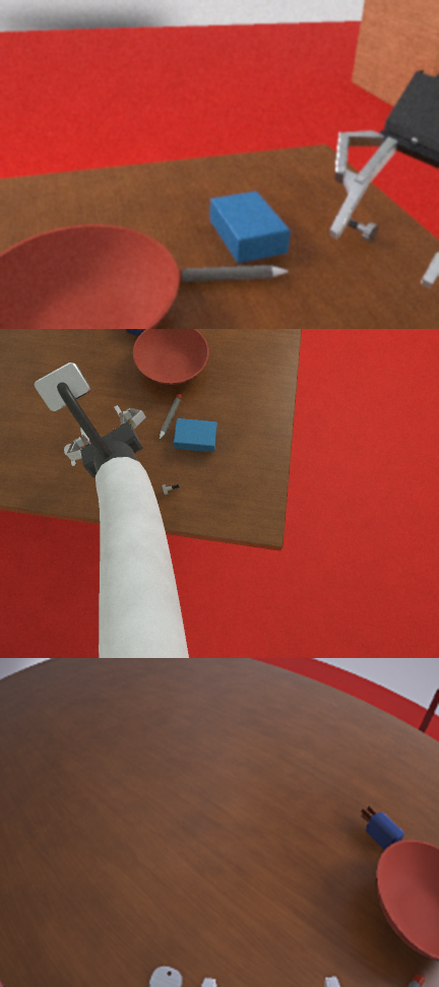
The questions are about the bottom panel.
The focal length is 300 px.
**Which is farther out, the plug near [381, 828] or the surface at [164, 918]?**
The plug near [381, 828].

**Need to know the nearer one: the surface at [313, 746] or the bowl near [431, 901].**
The bowl near [431, 901].

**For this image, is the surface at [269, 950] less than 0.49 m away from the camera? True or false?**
True.

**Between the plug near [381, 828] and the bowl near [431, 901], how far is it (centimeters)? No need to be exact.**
~11 cm.

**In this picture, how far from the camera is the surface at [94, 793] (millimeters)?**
~391 mm.

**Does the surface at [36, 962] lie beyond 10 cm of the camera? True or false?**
True.

